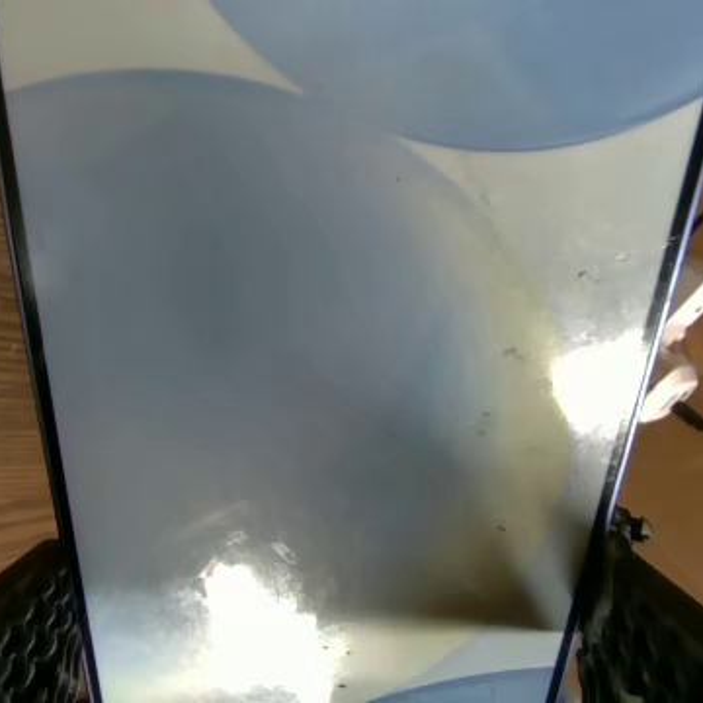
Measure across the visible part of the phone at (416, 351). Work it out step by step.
Physical size ≈ 7.4 cm
Endpoints: (30, 351), (651, 351)
Apparent size = 651 - 30 = 621 px
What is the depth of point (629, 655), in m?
0.080
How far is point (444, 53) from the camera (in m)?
0.061
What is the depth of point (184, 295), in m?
0.073
